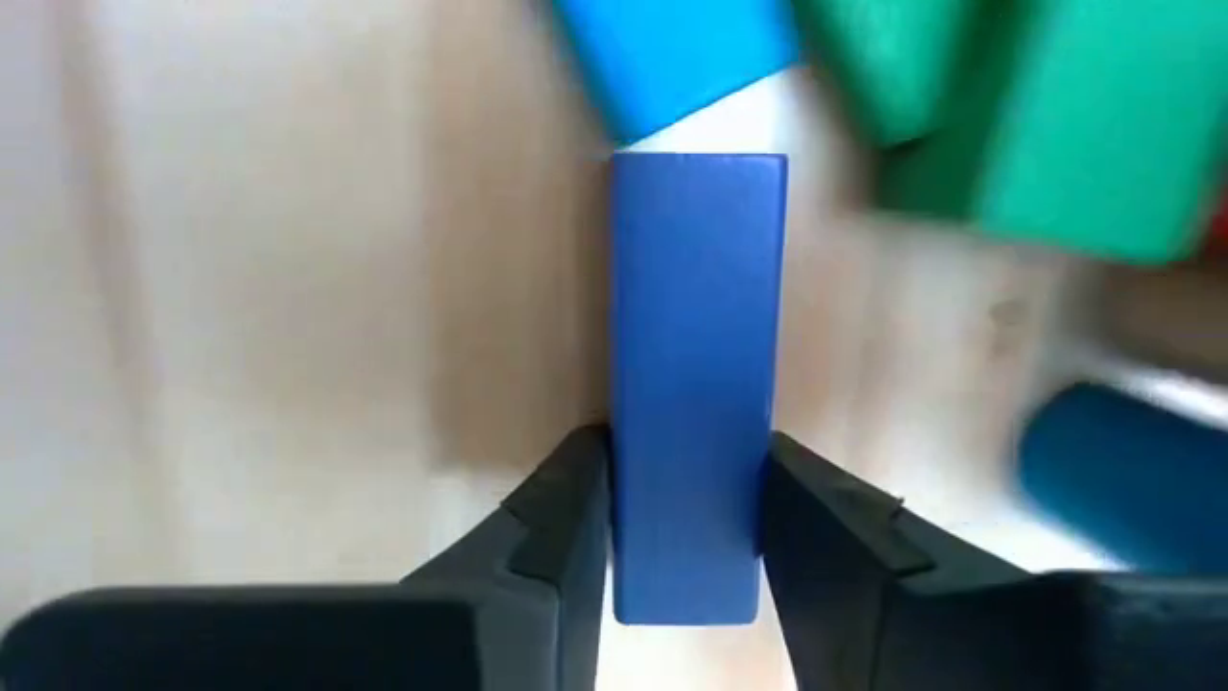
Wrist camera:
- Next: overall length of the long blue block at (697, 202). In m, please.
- approximately 0.073 metres
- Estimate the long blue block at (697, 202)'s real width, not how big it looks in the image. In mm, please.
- approximately 23 millimetres
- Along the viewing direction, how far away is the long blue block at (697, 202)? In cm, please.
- approximately 8.4 centimetres
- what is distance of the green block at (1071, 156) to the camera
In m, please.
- approximately 0.077 metres
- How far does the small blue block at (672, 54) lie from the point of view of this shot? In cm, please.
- approximately 8.1 centimetres
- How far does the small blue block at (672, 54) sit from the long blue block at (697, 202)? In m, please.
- approximately 0.019 metres
